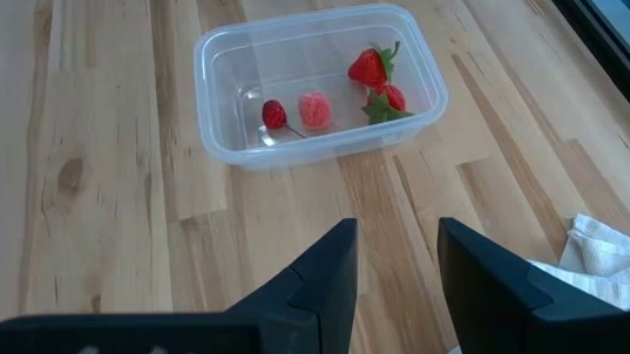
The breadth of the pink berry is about 1 in.
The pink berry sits 12 in from the camera.
